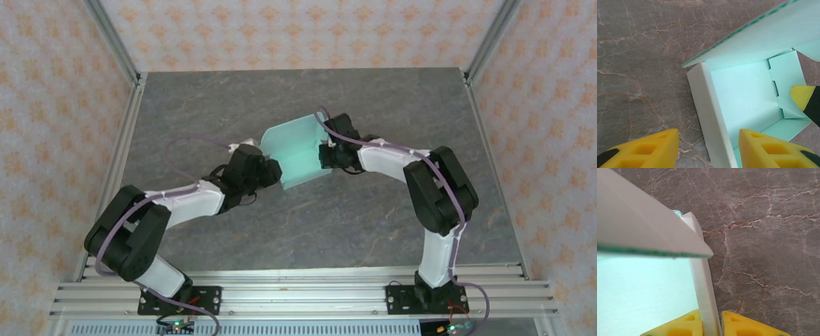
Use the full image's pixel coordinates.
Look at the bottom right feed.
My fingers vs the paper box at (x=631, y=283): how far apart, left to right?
left: 67 mm
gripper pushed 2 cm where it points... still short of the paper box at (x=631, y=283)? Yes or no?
yes
